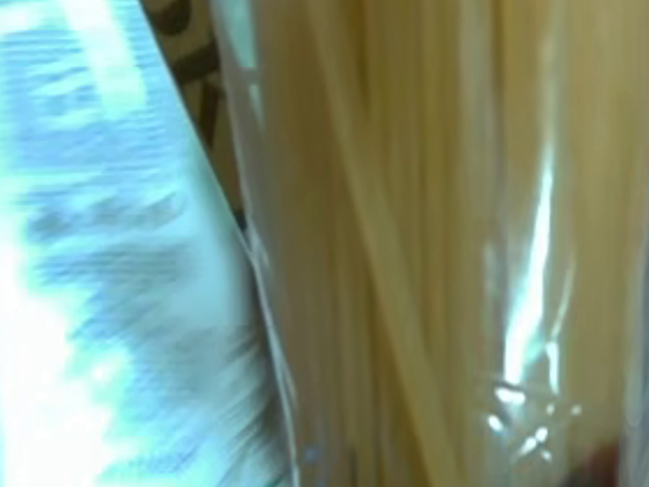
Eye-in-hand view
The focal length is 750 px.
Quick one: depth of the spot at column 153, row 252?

219 mm

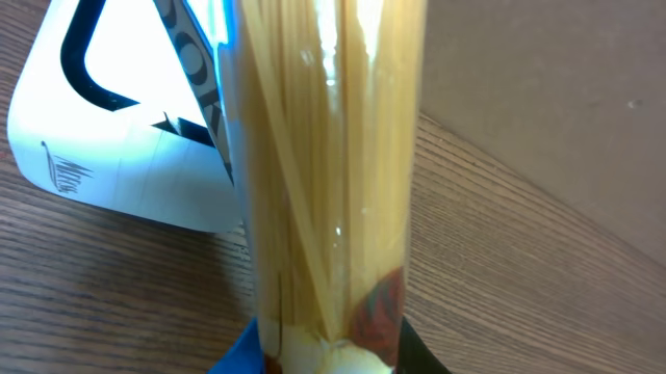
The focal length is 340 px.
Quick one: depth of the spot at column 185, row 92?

128 mm

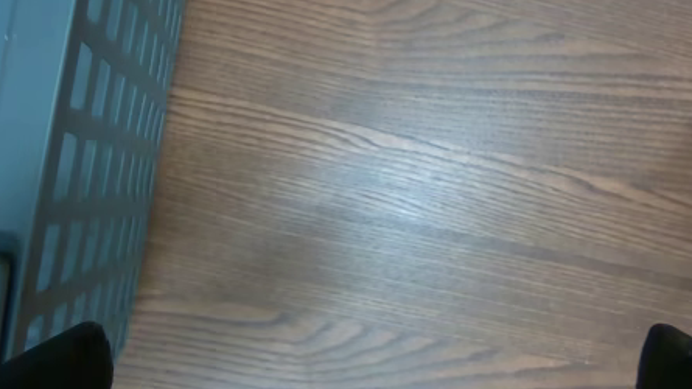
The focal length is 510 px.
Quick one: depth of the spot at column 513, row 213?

430 mm

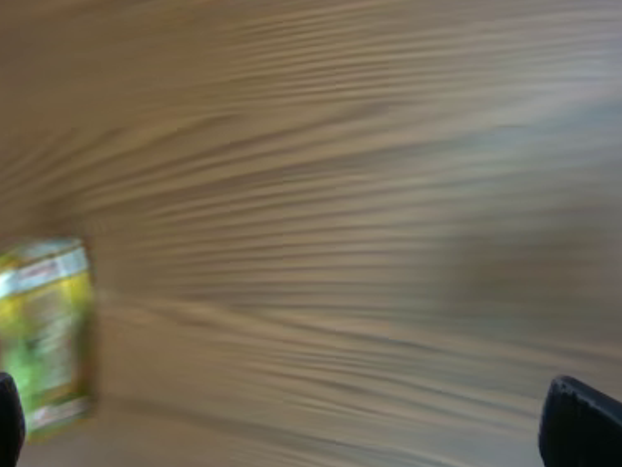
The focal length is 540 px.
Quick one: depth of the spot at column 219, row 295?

341 mm

